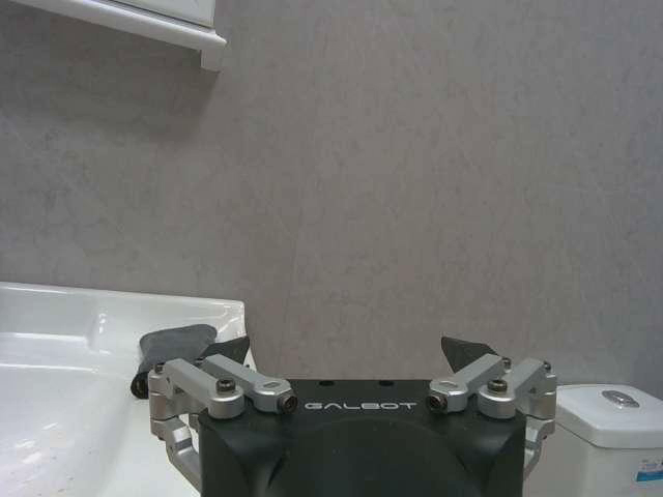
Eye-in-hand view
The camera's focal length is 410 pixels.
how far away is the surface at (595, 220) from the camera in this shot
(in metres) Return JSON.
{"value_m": 0.895}
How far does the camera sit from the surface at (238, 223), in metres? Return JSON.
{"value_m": 0.669}
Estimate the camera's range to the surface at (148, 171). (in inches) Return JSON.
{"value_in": 24.2}
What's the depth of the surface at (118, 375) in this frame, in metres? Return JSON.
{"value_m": 0.520}
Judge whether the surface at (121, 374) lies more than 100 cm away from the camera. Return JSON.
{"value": false}
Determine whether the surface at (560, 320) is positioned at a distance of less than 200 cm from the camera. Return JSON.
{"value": true}
